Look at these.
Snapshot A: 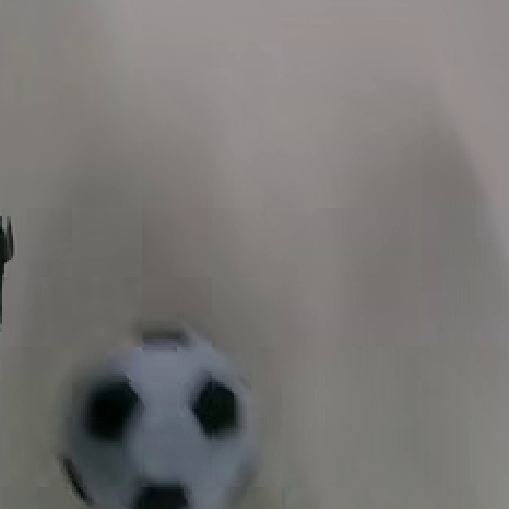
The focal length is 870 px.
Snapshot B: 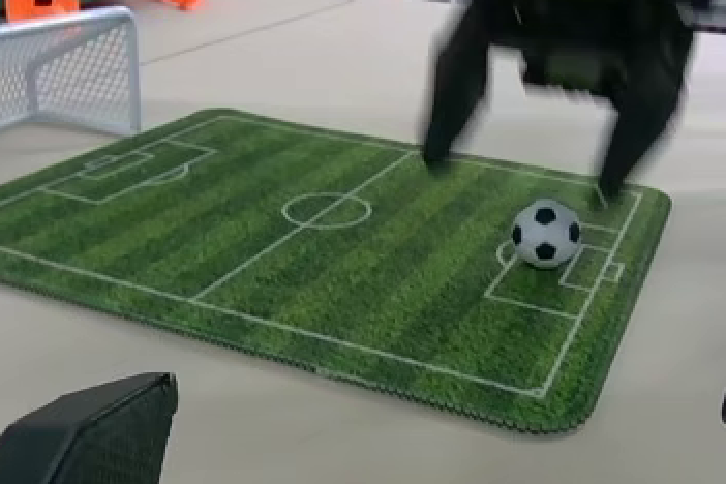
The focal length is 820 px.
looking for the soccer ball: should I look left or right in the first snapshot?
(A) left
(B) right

(A) left

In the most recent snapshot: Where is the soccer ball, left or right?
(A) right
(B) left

(A) right

